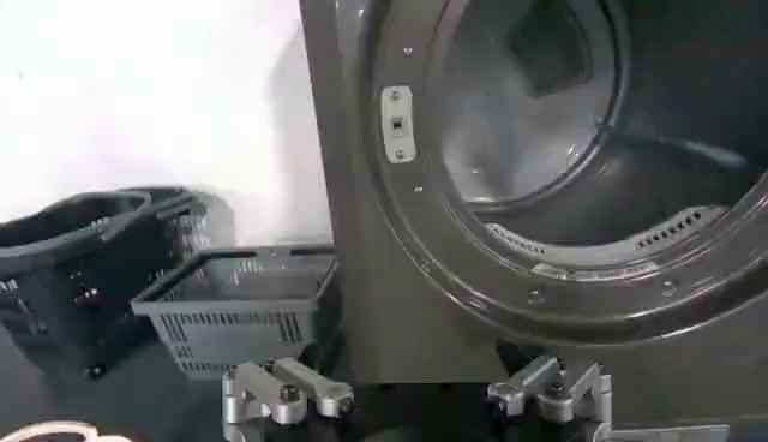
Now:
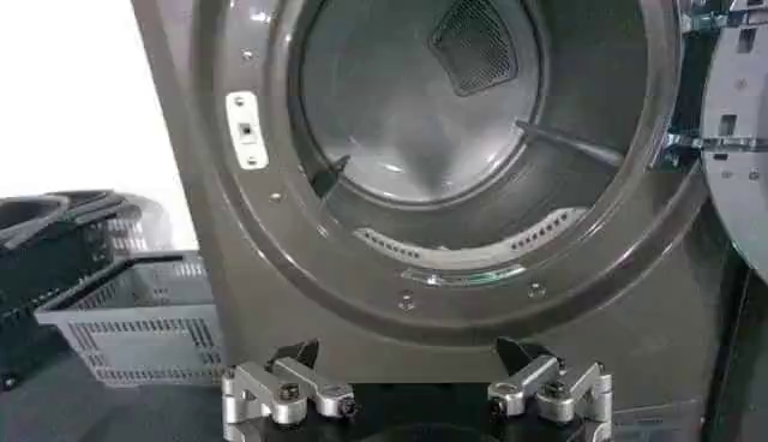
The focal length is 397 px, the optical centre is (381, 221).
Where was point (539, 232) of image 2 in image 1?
[668, 230]
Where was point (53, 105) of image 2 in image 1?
[132, 103]
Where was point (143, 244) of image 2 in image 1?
[206, 241]
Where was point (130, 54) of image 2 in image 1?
[208, 54]
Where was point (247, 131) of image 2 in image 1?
[398, 125]
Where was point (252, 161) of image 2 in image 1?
[400, 155]
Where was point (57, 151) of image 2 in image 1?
[132, 149]
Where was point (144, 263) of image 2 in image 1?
[218, 259]
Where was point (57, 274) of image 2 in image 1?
[138, 267]
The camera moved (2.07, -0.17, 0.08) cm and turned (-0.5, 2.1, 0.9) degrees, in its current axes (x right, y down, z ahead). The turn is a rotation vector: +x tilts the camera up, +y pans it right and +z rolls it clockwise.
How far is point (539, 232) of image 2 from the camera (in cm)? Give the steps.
In image 1: (668, 230)
Lens distortion: small
Without the rotation = (668, 230) rotated by (0.5, -2.1, -0.9) degrees = (646, 222)
Parallax in x = 646 - 539 = 107 px
Pixels from centre = 646 - 381 = 265 px
Depth = (focal length × move right - pixels from centre × move ahead) / parallax = (397 × 2.07 - 265 × 0.08) / 107 = (821.79 - 21.2) / 107 = 800.59 / 107 = 7.5 cm
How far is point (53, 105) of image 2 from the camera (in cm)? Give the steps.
In image 1: (132, 103)
Lens distortion: small
Without the rotation = (132, 103) rotated by (0.5, -2.1, -0.9) degrees = (109, 100)
Parallax in x = 109 - 53 = 56 px
Pixels from centre = 109 - 381 = -272 px
Depth = (focal length × move right - pixels from centre × move ahead) / parallax = (397 × 2.07 - (-272) × 0.08) / 56 = (821.79 - (-21.76)) / 56 = 843.55 / 56 = 15.1 cm
